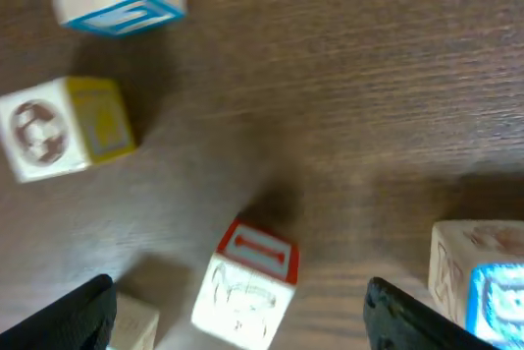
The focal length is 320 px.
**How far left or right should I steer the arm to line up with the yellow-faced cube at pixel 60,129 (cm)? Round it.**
Left: 6 centimeters.

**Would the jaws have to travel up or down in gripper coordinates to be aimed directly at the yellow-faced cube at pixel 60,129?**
The gripper should go up.

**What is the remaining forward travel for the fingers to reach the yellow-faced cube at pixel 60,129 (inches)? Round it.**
1 inch.

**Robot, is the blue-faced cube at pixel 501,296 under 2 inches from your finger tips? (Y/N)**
N.

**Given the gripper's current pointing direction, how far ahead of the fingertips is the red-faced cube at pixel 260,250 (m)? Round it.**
0.02 meters.

